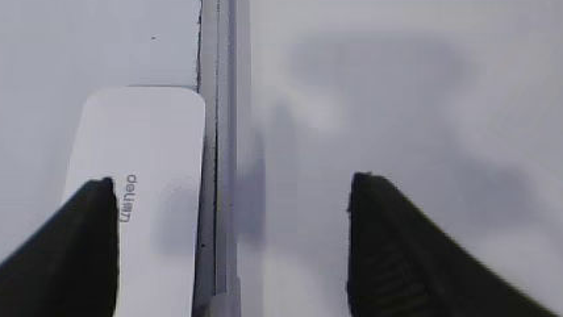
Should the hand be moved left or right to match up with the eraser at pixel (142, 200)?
Left.

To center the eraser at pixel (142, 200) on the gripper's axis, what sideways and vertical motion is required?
3.6cm left, 9.0cm down.

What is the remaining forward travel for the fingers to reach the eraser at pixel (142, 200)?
13.7cm.

